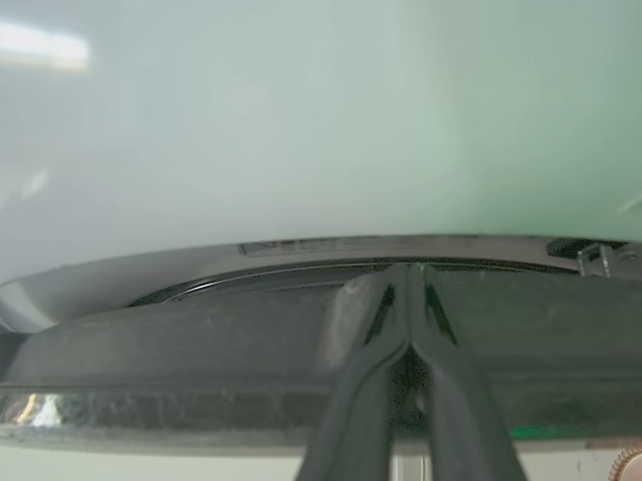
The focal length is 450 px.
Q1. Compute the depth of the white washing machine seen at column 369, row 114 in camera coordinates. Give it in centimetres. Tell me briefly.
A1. Roughly 7.9 centimetres from the viewpoint.

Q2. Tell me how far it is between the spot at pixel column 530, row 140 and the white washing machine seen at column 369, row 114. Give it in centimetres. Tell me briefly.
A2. Looks like 3.2 centimetres.

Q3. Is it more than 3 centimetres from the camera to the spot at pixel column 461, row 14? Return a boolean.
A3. true

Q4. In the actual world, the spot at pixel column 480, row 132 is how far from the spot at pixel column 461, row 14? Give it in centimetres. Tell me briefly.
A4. The distance is about 2.6 centimetres.

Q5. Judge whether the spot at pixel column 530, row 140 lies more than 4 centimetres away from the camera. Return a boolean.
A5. true

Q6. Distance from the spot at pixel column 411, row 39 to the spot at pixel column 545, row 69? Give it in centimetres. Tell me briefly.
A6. They're about 2.3 centimetres apart.

